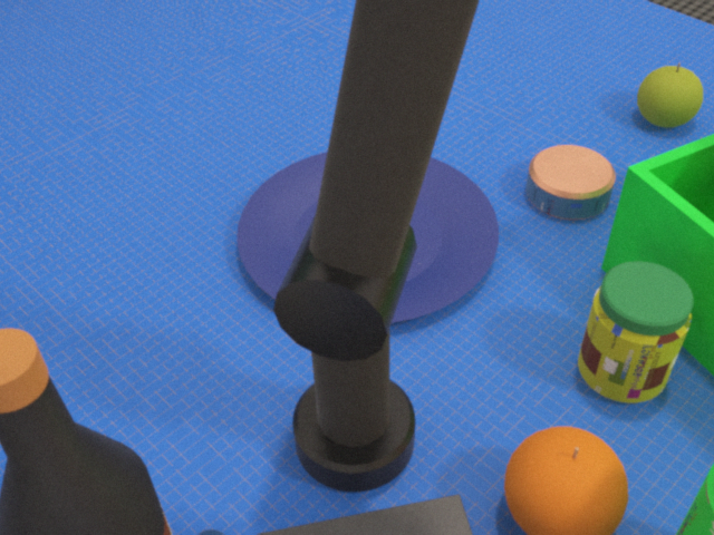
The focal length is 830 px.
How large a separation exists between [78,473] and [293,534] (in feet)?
0.674

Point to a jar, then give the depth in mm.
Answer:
(635, 331), 609 mm

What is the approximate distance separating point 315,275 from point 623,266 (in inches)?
11.21

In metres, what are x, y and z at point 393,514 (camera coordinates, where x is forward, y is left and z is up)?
(0.550, -0.024, -0.164)

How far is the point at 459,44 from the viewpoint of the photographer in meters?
0.372

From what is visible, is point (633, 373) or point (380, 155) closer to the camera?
point (380, 155)

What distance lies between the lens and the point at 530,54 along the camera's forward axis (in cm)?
104.5

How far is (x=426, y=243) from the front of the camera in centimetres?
80.0

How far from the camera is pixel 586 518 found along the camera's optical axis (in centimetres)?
53.5

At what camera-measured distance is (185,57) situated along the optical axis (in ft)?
3.474

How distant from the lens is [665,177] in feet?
2.323

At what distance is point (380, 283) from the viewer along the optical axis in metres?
0.483

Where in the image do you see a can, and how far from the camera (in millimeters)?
[570,182], 812 millimeters

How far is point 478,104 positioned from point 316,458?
524mm

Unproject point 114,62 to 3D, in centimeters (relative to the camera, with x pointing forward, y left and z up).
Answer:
(105.3, 30.9, 26.1)

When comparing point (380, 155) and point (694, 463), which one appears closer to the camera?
point (380, 155)

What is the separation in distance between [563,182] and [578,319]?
0.498 ft

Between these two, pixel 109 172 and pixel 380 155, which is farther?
pixel 109 172

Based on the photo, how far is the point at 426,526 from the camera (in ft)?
1.782
